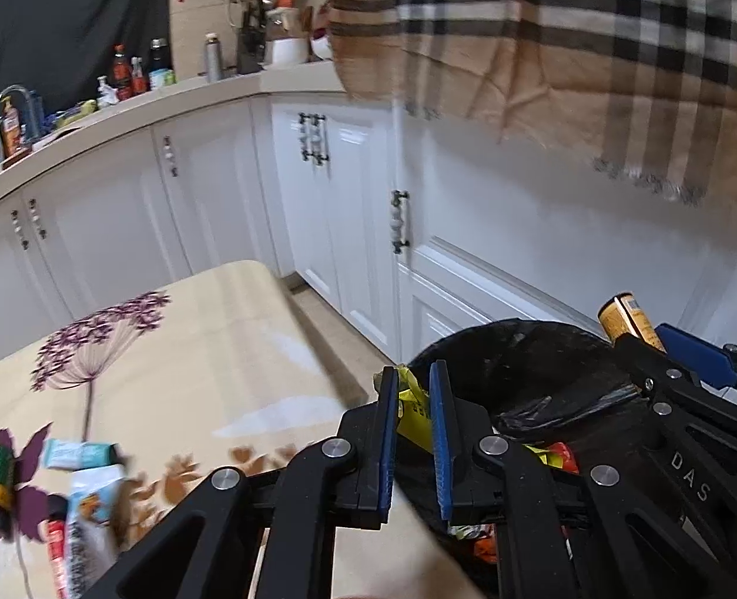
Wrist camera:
1. Does the camera see the spot at pixel column 583, row 107 at a greater distance than the spot at pixel column 619, row 317?
yep
2. How far apart, point to point, are the spot at pixel column 285, row 340 and the spot at pixel column 645, row 96?
332mm
3. Say which is more distant from the camera: the spot at pixel column 617, row 246 or the spot at pixel column 645, row 96.
the spot at pixel column 617, row 246
